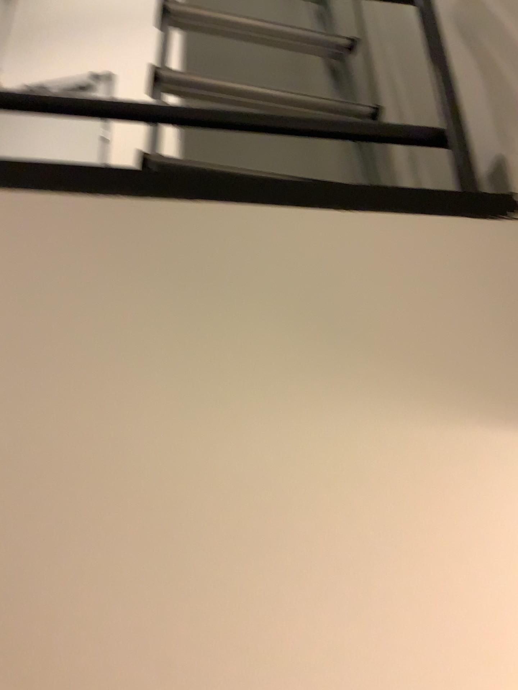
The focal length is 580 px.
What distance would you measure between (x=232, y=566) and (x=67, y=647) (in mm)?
171

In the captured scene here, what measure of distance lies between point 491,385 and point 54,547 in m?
0.55

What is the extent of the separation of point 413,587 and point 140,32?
12.3 ft

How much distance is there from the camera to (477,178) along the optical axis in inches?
37.4

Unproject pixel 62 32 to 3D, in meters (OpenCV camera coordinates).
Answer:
(-1.27, -1.98, 3.73)

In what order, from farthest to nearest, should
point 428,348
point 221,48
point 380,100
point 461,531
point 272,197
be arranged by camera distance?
1. point 221,48
2. point 380,100
3. point 272,197
4. point 428,348
5. point 461,531

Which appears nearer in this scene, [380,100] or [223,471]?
[223,471]

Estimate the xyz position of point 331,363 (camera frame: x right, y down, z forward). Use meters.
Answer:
(0.09, 0.03, 0.71)

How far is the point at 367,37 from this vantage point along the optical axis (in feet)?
4.86

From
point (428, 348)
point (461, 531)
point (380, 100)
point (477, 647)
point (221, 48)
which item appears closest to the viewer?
point (477, 647)

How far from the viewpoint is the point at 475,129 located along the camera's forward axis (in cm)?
99

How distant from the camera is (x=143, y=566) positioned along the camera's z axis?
1.93 ft

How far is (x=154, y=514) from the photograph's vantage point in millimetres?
606

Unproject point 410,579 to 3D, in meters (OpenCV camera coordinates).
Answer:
(0.16, 0.26, 0.62)

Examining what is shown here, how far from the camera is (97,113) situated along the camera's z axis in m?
0.90

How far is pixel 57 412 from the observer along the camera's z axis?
63 centimetres

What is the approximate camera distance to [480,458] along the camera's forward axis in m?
0.69

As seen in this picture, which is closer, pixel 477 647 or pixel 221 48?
pixel 477 647

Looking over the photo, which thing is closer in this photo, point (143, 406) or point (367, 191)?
point (143, 406)

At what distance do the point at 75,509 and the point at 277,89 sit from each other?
1264mm

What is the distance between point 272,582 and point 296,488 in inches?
4.0

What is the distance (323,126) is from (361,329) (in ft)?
1.29

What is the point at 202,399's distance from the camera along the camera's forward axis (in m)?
0.67
